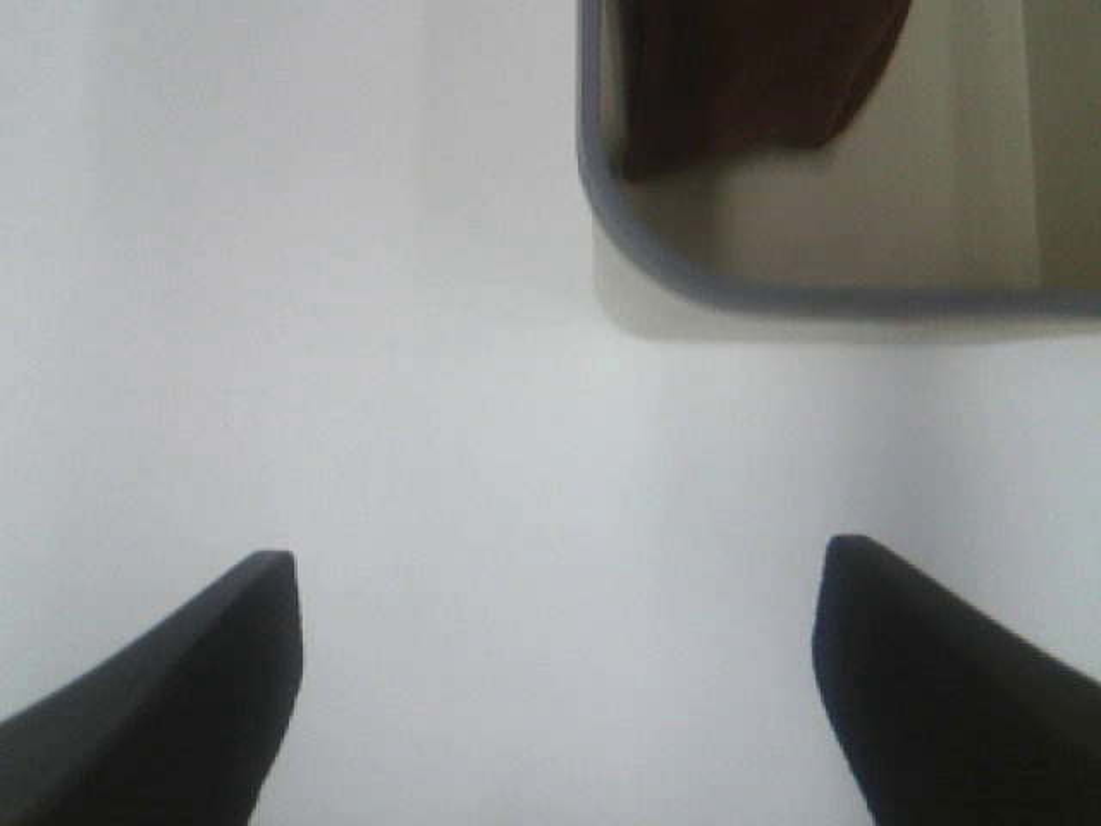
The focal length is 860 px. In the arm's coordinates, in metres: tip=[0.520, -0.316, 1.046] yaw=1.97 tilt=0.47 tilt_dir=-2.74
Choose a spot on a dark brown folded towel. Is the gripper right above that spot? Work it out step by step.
Dark brown folded towel: at (759, 78)
Going straight down, the gripper lands at: (537, 514)
Gap right in the image ≈ 0.107 m
Gap up in the image ≈ 0.212 m
Image right, in the arm's axes = (cos(yaw), sin(yaw)) = (cos(1.97), sin(1.97)) = (-0.389, 0.921)
Image up, in the arm's axes = (-sin(yaw), cos(yaw)) = (-0.921, -0.389)
Move = gap right × image right + gap up × image up = 0.107 × (-0.389, 0.921) + 0.212 × (-0.921, -0.389) = (-0.237, 0.016) m
Goal = tip + move = (0.520, -0.316) + (-0.237, 0.016) = (0.283, -0.300) m
Distance to move = √((-0.237)² + 0.016²) = 0.238 m
Lined up (within 0.02 m)? 0.238 ≥ 0.02, so no
